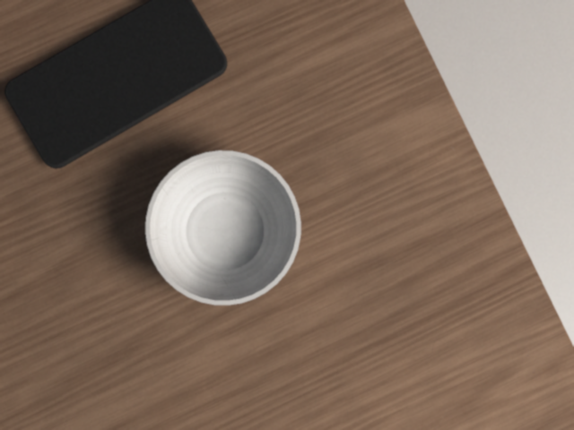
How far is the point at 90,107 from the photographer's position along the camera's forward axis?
2.377 ft

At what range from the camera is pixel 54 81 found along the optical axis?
0.725 metres

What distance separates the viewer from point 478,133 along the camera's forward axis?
1701 millimetres

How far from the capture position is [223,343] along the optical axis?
0.722 meters

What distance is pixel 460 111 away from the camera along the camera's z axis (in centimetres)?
170.3

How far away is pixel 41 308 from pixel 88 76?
0.547 ft

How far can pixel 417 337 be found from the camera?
28.59 inches

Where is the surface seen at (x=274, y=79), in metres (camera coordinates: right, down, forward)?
(-0.009, -0.098, 0.739)

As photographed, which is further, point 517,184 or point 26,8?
point 517,184

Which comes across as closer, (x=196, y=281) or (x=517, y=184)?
(x=196, y=281)

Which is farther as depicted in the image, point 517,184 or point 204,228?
point 517,184

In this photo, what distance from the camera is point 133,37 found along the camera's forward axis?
0.730m

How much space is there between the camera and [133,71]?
2.387 ft

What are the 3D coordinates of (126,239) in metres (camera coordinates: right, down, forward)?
(-0.113, 0.017, 0.726)

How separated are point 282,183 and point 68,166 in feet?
0.516

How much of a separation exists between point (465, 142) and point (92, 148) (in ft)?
0.872

